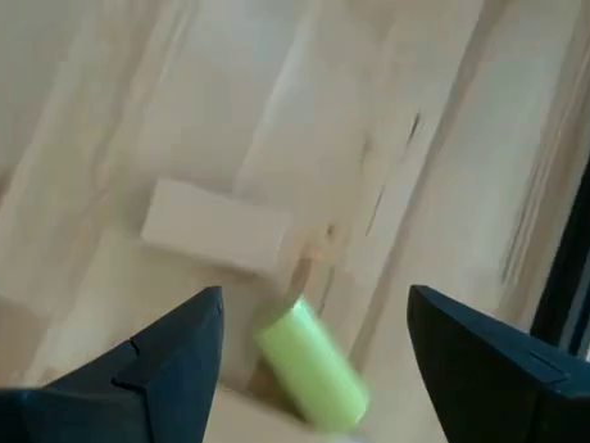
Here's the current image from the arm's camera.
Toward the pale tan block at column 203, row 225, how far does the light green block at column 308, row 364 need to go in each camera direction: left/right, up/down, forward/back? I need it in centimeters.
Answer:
4.6 cm left / 6.1 cm up / 0.2 cm forward
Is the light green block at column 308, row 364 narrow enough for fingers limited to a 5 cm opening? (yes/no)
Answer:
yes
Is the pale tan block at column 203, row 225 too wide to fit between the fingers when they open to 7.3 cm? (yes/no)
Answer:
no
